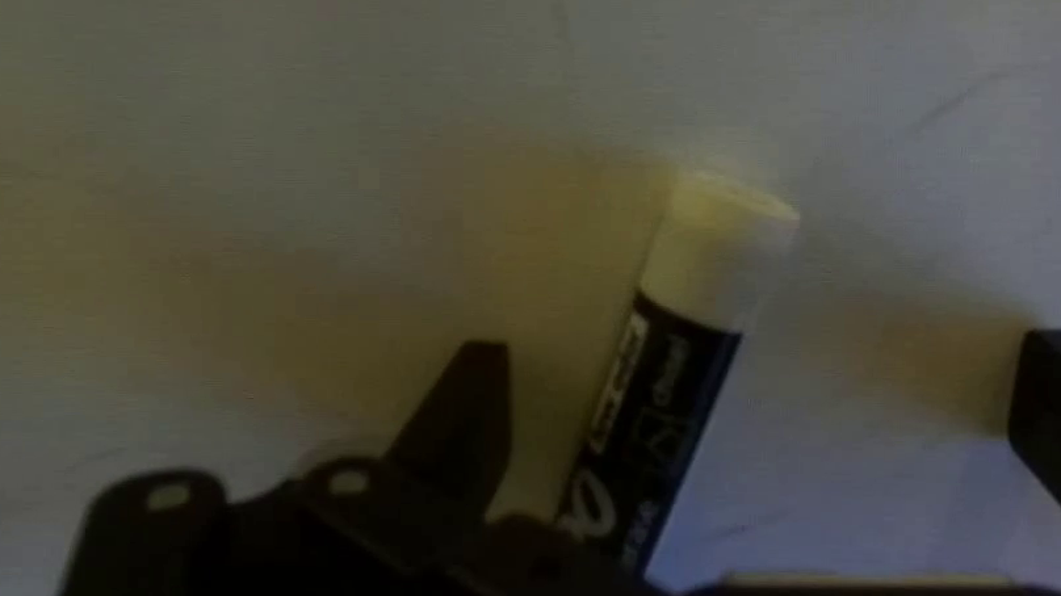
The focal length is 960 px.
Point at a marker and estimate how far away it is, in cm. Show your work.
Position in the image: (729, 225)
Edges: (617, 348), (719, 390)
Apparent size = sqrt((719 - 617)**2 + (390 - 348)**2) = 110 px
Real size ~ 1.7 cm
Distance = focal length * real size / apparent size = 960 * 1.7 / 110 = 14.8 cm
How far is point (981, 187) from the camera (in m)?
0.15
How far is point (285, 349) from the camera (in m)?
0.15
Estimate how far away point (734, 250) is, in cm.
14.5
